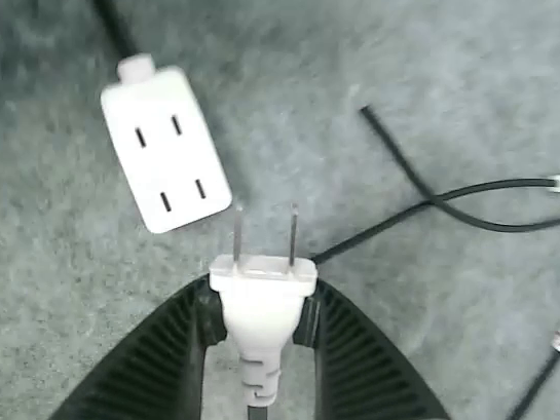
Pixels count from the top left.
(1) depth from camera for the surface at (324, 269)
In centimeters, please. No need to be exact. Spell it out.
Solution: Twenty centimetres.
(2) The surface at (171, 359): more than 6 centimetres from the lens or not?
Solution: Yes.
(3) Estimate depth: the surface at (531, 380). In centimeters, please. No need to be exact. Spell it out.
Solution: Twenty-four centimetres.
